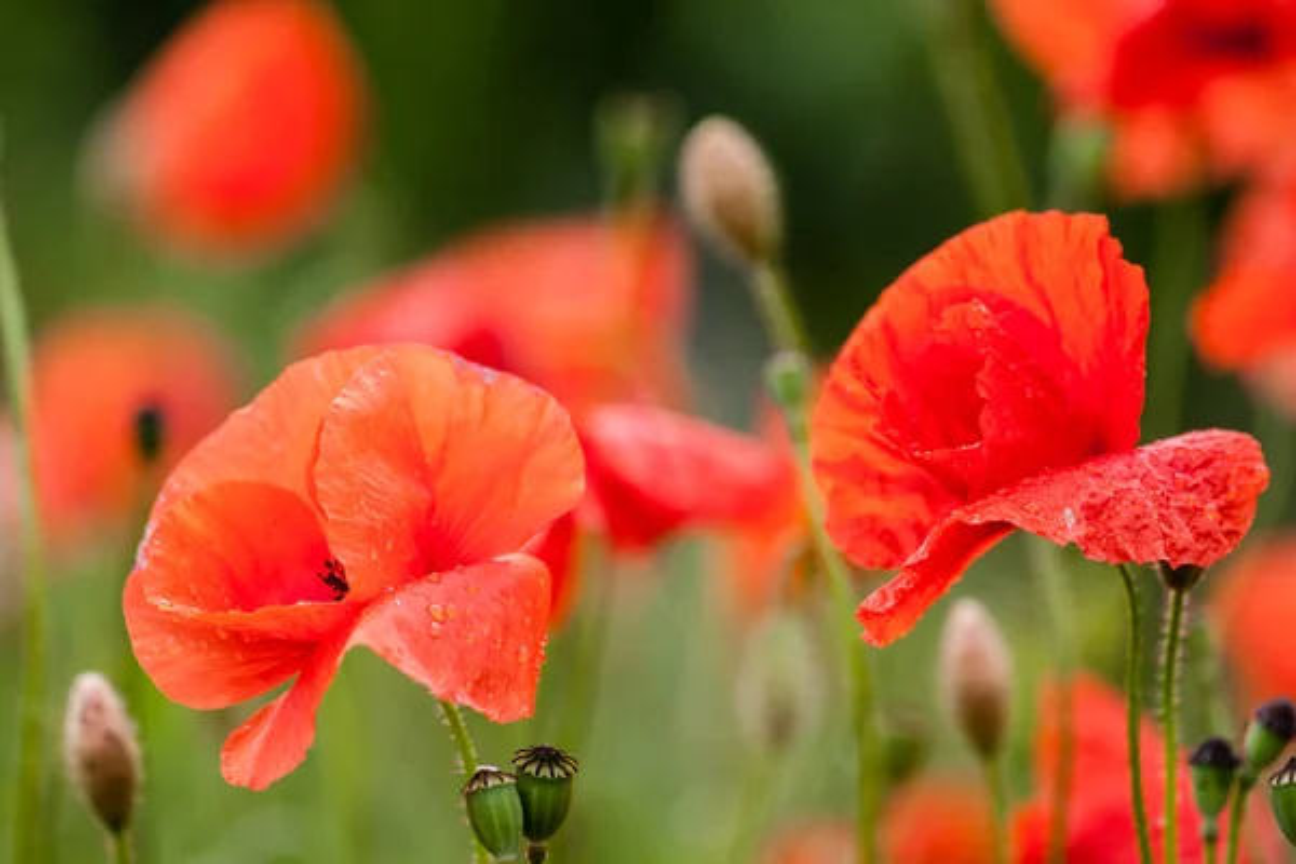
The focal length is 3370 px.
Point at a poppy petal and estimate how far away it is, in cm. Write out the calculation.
Location: (1091, 517)
Edges: (862, 603), (1264, 465)
Span in the image = √((1264 - 862)² + (603 - 465)²) = 425 px
Actual span ≈ 5.6 cm
Depth = focal length × actual span / span in the image = 3370 × 5.6 / 425 = 44.4 cm
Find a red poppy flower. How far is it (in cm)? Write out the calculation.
Location: (355, 545)
Edges: (143, 666), (567, 424)
Span in the image = √((567 - 143)² + (666 - 424)²) = 488 px
Actual span ≈ 6.7 cm
Depth = focal length × actual span / span in the image = 3370 × 6.7 / 488 = 46.3 cm
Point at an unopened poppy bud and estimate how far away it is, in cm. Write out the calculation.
Location: (102, 750)
Edges: (85, 672), (119, 832)
Span in the image = √((119 - 85)² + (832 - 672)²) = 164 px
Actual span ≈ 2.4 cm
Depth = focal length × actual span / span in the image = 3370 × 2.4 / 164 = 49.3 cm
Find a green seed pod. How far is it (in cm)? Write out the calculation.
Location: (545, 789)
Edges: (543, 841), (547, 746)
Span in the image = √((547 - 543)² + (841 - 746)²) = 95 px
Actual span ≈ 1.2 cm
Depth = focal length × actual span / span in the image = 3370 × 1.2 / 95 = 42.6 cm
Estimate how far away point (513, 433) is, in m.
0.47
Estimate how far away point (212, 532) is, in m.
0.47
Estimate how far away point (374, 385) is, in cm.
46.2
